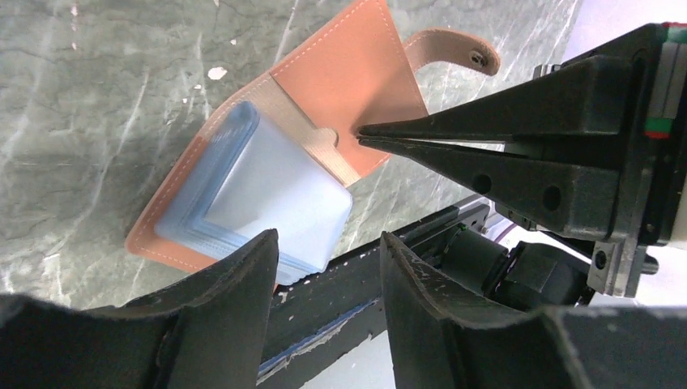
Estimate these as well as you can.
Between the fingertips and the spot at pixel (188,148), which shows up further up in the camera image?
The spot at pixel (188,148).
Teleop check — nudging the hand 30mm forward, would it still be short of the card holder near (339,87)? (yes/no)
Yes.
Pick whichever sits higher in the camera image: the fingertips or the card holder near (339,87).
The card holder near (339,87).
